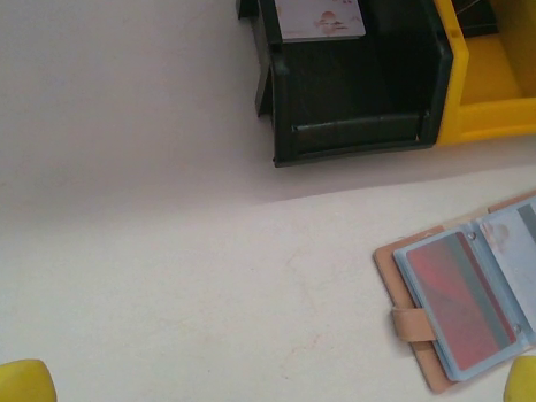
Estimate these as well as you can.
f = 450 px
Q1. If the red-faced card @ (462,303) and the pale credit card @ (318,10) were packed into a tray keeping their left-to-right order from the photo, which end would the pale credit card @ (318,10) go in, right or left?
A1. left

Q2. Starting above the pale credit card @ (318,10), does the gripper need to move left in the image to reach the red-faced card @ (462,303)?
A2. no

